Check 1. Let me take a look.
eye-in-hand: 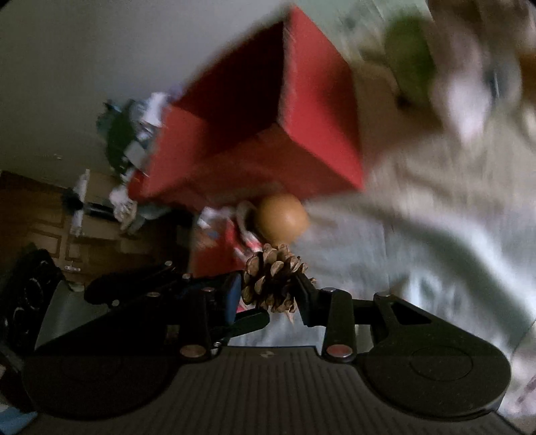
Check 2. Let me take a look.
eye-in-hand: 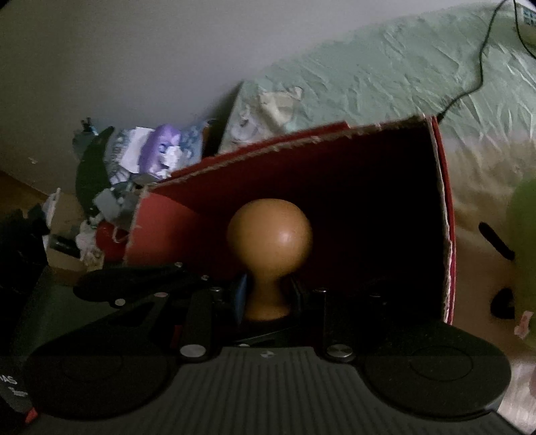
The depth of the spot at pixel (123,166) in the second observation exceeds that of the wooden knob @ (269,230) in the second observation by 40.2 cm.
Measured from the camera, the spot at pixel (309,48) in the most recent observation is 39.7 cm away.
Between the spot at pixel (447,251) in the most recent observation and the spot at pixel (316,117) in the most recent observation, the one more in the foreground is the spot at pixel (447,251) in the most recent observation.
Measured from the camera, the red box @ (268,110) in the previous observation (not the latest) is 36.1 cm away.
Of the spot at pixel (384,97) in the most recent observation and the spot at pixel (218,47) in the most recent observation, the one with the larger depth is the spot at pixel (218,47) in the most recent observation.
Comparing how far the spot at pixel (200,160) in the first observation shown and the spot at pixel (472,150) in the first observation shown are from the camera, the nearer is the spot at pixel (472,150) in the first observation shown.
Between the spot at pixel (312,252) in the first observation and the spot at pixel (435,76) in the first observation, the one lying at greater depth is the spot at pixel (312,252) in the first observation.
